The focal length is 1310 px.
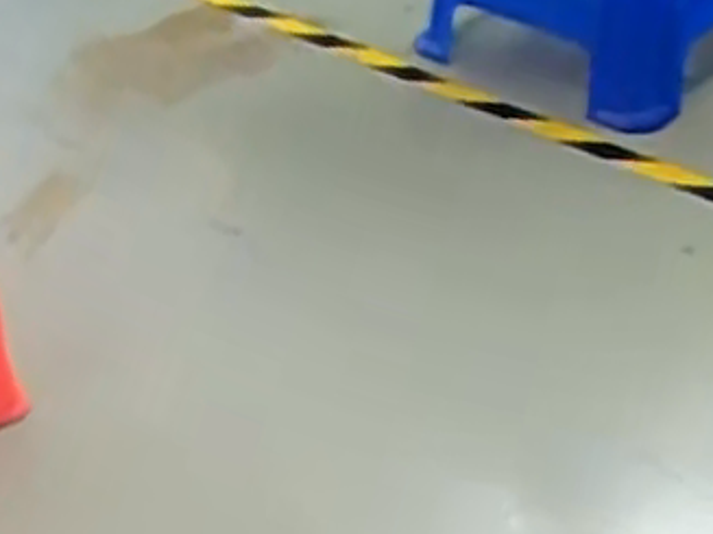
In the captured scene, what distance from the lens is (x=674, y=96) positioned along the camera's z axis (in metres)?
1.66

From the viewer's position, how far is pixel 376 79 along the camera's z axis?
1922 mm

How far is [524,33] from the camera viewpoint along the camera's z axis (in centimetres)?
185.5

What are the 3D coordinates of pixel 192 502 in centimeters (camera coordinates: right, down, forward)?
(-16.7, 23.9, 132.1)

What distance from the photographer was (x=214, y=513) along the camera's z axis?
1315mm

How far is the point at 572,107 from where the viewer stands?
1.92 metres

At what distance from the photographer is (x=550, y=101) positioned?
6.365 ft

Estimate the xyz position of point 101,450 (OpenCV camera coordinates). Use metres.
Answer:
(-0.260, 0.187, 1.318)

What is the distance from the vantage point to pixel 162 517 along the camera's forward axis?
1324 millimetres

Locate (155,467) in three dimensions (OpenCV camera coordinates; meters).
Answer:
(-0.205, 0.205, 1.325)

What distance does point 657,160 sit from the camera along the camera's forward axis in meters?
1.67

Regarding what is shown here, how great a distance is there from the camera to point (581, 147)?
1.76 m
